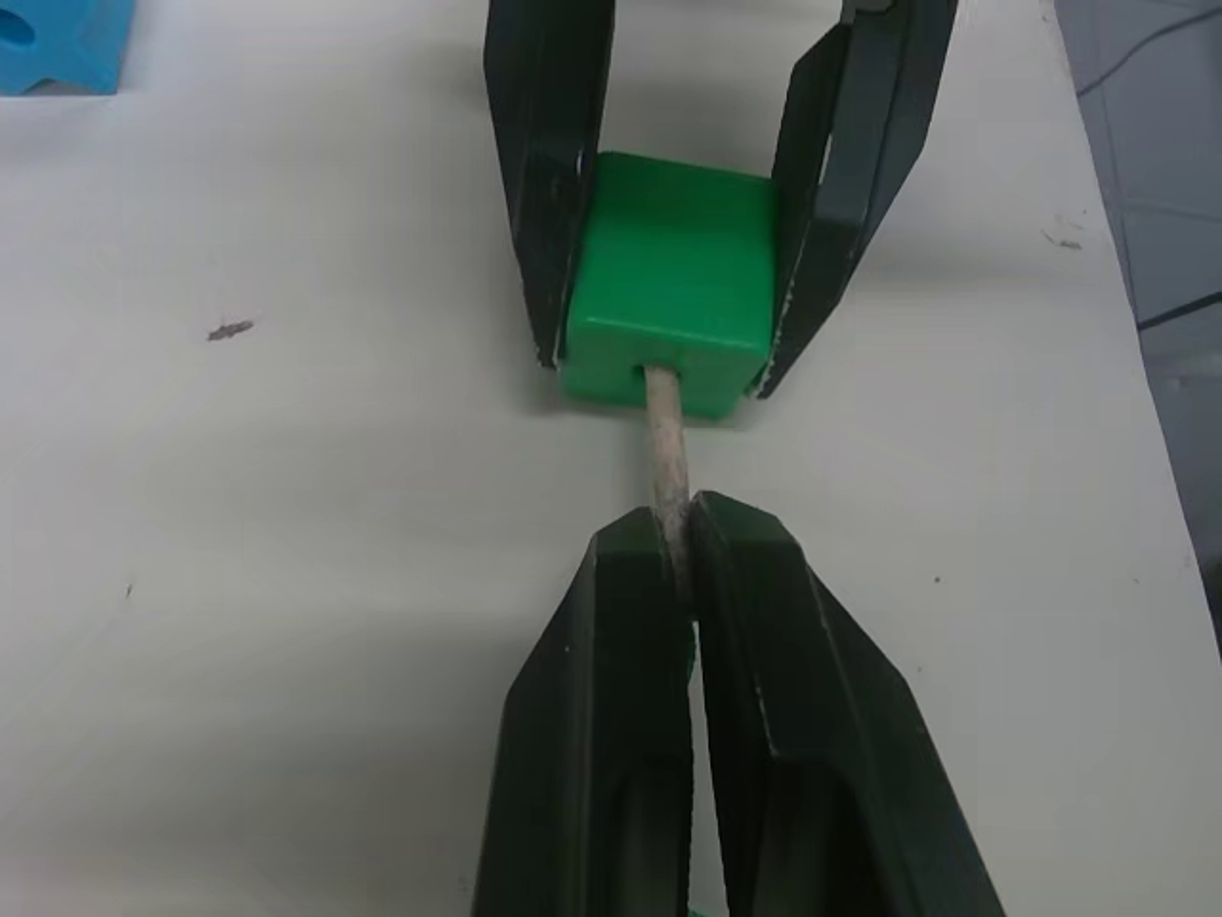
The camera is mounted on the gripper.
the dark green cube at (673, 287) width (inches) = 1.1
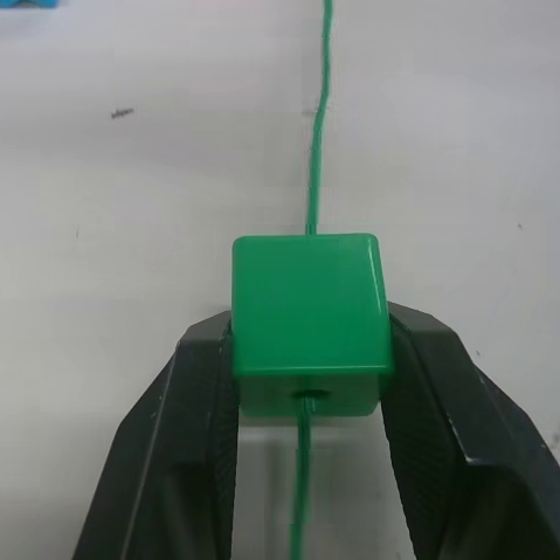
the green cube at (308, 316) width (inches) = 1.1
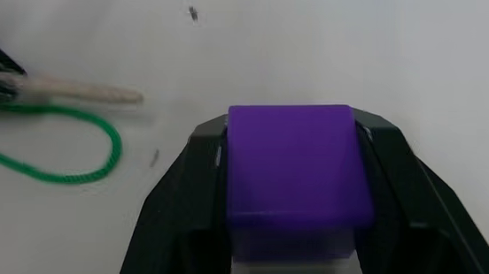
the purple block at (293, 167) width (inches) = 1.1
